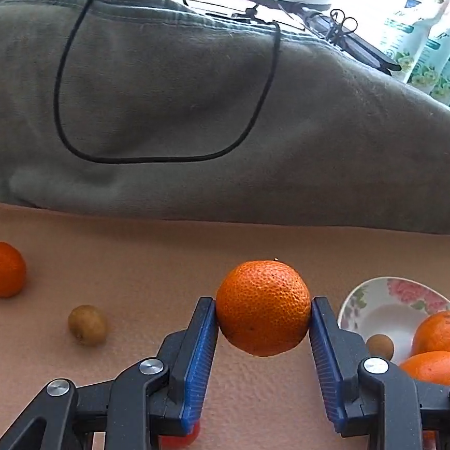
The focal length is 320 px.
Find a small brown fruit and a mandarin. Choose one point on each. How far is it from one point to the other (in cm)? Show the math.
Small brown fruit: at (87, 324), depth ≈ 17.5 cm
Mandarin: at (262, 308), depth ≈ 10.6 cm
Offset in the image plane ≈ 11.8 cm
Depth offset = 17.5 − 10.6 = 6.9 cm
Total distance = √(offset in the image plane² + depth offset²) = √(11.8² + 6.9²) = 13.7 cm
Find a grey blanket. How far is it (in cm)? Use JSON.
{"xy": [177, 107], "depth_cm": 22.6}
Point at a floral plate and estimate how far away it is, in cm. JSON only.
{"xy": [389, 294], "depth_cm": 28.7}
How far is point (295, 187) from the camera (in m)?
0.285
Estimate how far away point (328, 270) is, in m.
0.317
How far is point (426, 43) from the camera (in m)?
0.440
